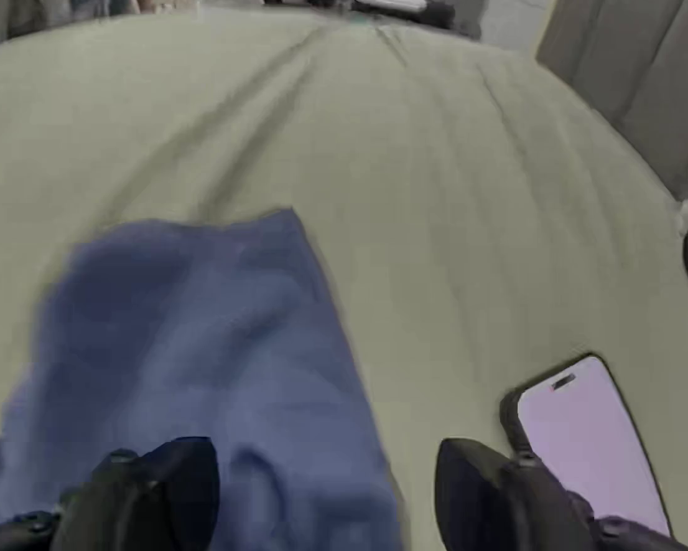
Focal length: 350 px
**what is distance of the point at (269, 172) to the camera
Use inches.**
8.6in

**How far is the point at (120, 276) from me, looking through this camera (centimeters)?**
13.2cm

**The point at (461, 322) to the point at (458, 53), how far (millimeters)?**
532mm

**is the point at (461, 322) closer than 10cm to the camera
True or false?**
false

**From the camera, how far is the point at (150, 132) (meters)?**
0.230m

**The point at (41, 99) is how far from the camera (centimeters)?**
25.1cm

